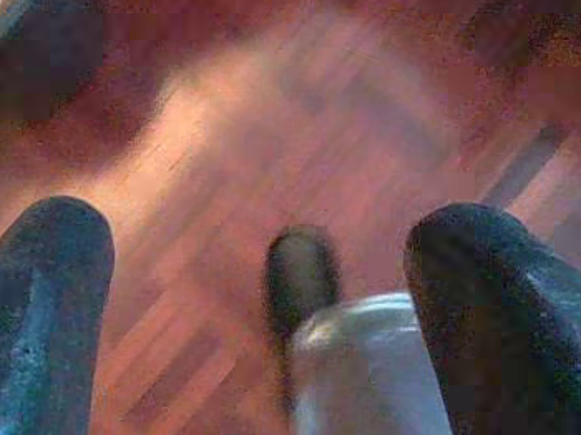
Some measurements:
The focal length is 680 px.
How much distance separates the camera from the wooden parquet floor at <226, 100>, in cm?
It's about 65.5 cm away.
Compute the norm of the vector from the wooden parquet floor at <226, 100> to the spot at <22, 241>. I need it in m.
It's about 0.589 m.
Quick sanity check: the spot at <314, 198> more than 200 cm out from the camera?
Nope.
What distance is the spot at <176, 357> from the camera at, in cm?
It's 63.2 cm away.
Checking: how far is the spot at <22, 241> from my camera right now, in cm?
Maybe 7.9 cm.
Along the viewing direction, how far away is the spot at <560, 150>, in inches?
It's about 27.1 in away.
